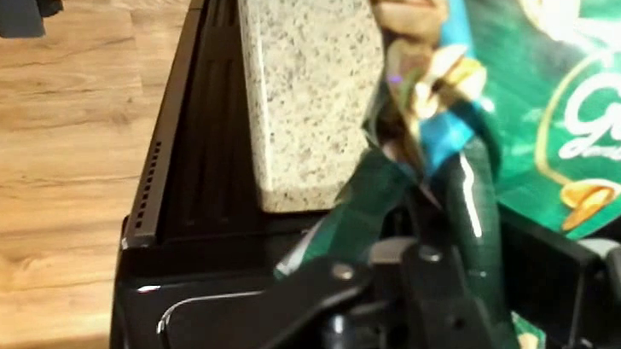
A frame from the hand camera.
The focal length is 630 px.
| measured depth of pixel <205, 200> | 490 millimeters |
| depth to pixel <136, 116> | 1351 millimeters |
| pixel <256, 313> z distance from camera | 108 millimeters |
